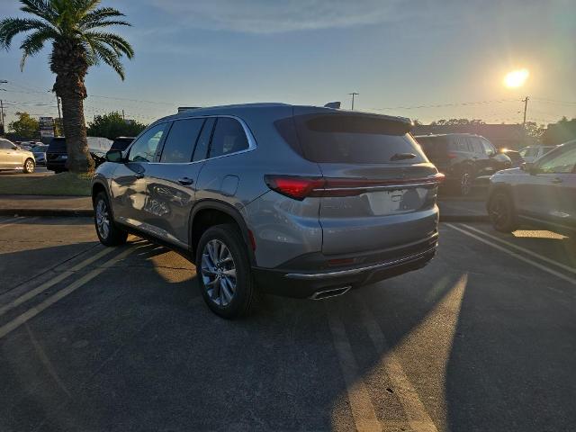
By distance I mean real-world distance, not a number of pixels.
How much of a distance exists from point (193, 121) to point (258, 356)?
2.50 m

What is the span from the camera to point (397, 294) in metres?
4.15

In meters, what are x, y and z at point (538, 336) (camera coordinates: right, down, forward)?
(2.12, 1.01, 3.30)

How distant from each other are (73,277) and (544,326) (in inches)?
196

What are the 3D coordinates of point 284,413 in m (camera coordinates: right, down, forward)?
(-0.02, 1.18, 2.33)

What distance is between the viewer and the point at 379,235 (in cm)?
304

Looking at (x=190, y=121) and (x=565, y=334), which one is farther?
(x=190, y=121)

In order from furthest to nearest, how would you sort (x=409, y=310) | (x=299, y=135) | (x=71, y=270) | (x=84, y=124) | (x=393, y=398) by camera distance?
1. (x=84, y=124)
2. (x=71, y=270)
3. (x=409, y=310)
4. (x=299, y=135)
5. (x=393, y=398)

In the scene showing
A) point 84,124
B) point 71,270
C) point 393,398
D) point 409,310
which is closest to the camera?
point 393,398

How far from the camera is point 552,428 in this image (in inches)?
86.7

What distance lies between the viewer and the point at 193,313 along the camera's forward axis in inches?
144

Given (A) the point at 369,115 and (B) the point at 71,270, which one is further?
(B) the point at 71,270

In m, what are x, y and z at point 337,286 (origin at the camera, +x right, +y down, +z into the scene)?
(0.37, 0.53, 2.91)

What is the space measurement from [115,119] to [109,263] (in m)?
55.8

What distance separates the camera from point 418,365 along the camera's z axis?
284cm

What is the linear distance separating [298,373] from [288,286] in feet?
1.99

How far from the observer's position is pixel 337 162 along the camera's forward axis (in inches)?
115

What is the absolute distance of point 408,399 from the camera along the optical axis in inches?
97.2

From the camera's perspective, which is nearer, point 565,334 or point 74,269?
point 565,334

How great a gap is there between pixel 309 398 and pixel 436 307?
6.37ft

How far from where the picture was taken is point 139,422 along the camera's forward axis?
2.23 meters

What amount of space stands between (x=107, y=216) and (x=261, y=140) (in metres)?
3.59

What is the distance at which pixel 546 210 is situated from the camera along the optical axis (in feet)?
19.8
